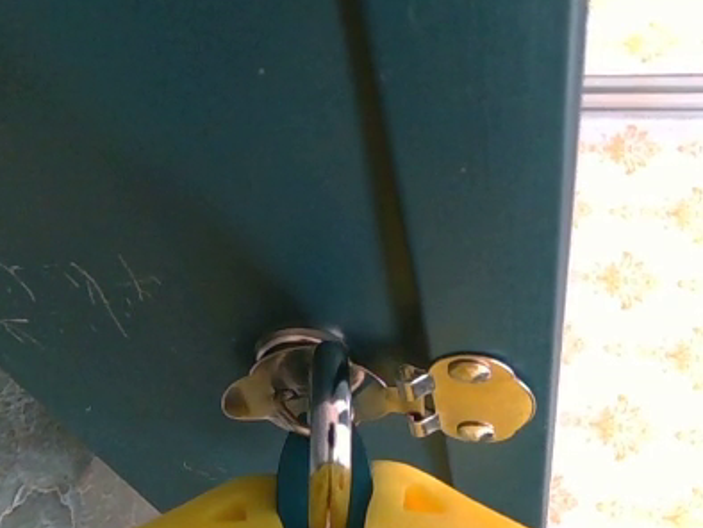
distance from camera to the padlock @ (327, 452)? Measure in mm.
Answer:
77 millimetres.
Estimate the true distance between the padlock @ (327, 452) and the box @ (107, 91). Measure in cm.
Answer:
4.4 centimetres.
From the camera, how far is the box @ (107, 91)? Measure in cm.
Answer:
6.8 centimetres.
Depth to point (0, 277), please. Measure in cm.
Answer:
9.6 centimetres.
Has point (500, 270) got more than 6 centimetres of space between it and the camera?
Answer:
Yes.
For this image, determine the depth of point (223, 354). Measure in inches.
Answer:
4.0 inches.
